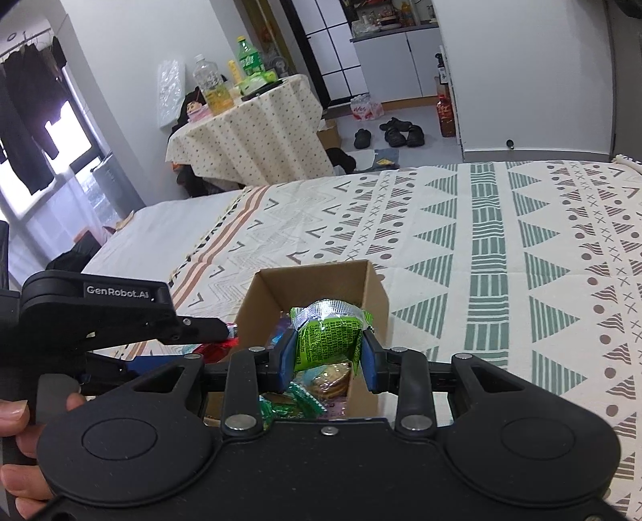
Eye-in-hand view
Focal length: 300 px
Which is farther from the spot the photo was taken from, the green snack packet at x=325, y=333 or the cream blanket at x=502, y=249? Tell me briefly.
The cream blanket is further away.
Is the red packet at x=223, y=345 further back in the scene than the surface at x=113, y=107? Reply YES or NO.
NO
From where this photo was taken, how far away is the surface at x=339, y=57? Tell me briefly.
269.6 cm, roughly.
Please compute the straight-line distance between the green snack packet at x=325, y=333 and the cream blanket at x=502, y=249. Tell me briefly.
It comes to 38.2 cm.
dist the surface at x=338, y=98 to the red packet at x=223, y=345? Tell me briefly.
roughly 350.0 cm
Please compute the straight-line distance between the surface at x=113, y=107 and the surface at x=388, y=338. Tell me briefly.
That's roughly 179.1 cm.
